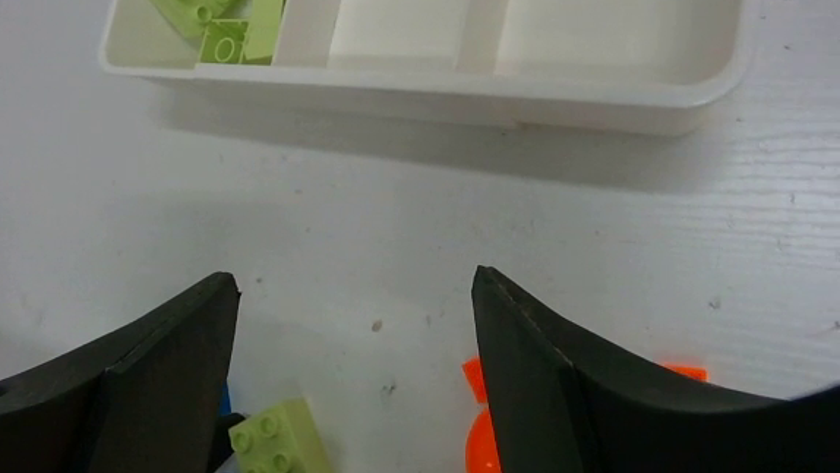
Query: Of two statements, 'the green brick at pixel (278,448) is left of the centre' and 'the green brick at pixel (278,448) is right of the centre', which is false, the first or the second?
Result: the second
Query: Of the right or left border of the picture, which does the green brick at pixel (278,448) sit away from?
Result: right
